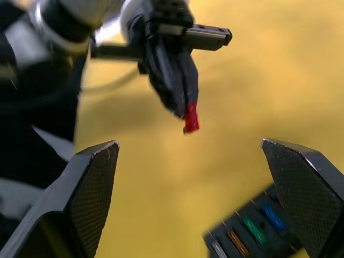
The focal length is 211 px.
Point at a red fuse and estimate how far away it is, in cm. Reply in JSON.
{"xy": [191, 119], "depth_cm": 14.1}
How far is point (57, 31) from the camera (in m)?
0.238
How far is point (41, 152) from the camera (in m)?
0.759
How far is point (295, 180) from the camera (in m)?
0.078
